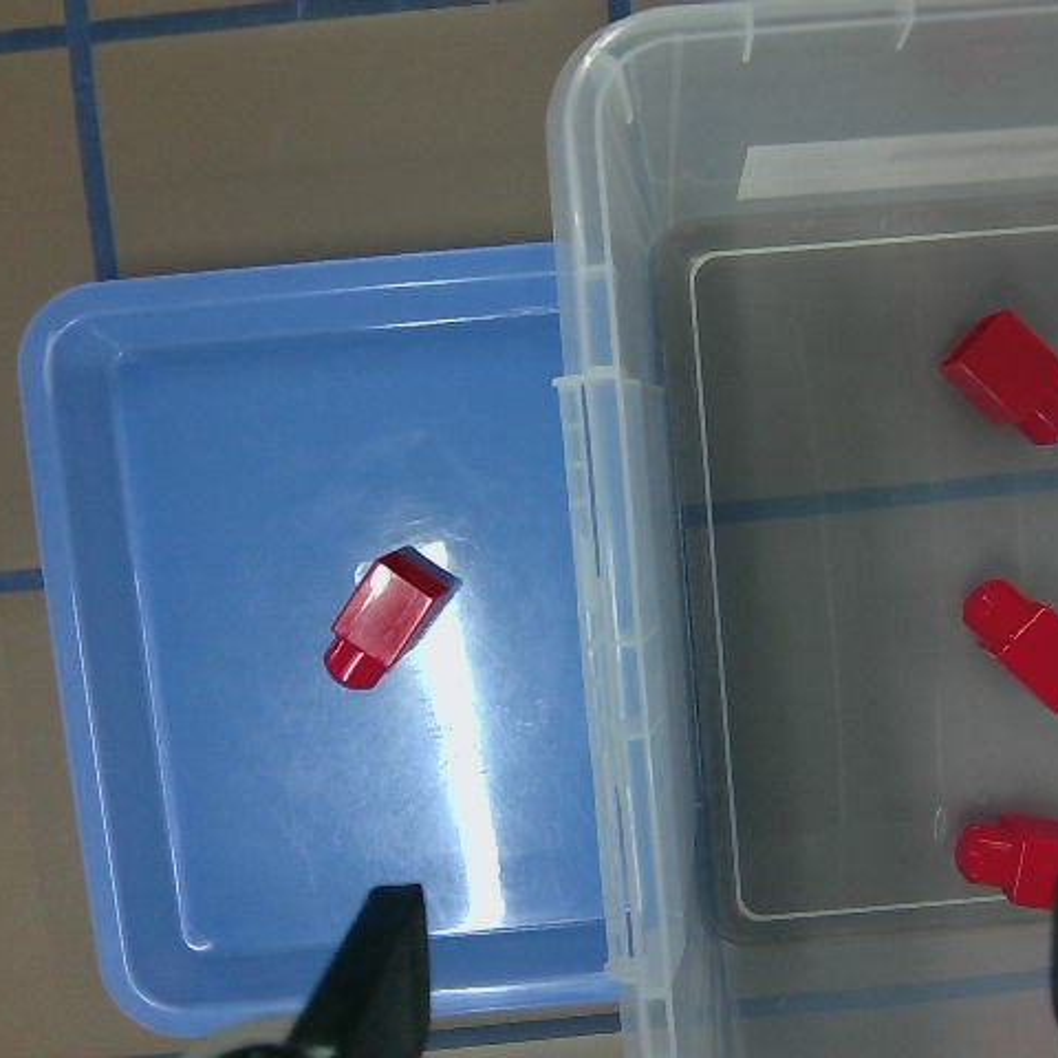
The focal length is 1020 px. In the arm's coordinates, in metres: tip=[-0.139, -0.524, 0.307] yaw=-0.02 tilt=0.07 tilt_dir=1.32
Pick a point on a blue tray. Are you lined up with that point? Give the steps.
Blue tray: pixel (243, 435)
Going straight down, the gripper lands at: (676, 633)
Error right in the image: about -0.193 m
Error up in the image: about 0.092 m
Image right, in the arm's axes = (cos(yaw), sin(yaw)) = (cos(-0.02), sin(-0.02)) = (1.000, -0.020)
Image up, in the arm's axes = (-sin(yaw), cos(yaw)) = (0.020, 1.000)
Move = error right * image right + error up * image up = -0.193 * (1.000, -0.020) + 0.092 * (0.020, 1.000) = (-0.191, 0.096) m
New position = tip + move = (-0.139, -0.524) + (-0.191, 0.096) = (-0.330, -0.428) m
Length of the move = sqrt((-0.191)^2 + 0.096^2) = 0.214 m
Lined up (within 0.02 m)? 0.214 >= 0.02, so no
